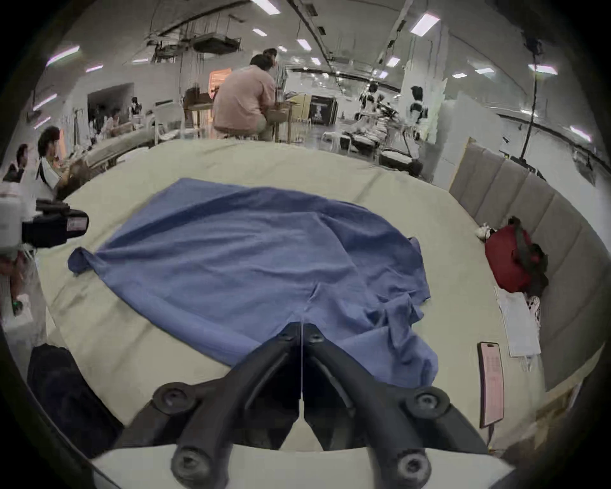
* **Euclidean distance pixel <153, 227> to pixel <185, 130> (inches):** 67.1
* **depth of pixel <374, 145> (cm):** 307.8
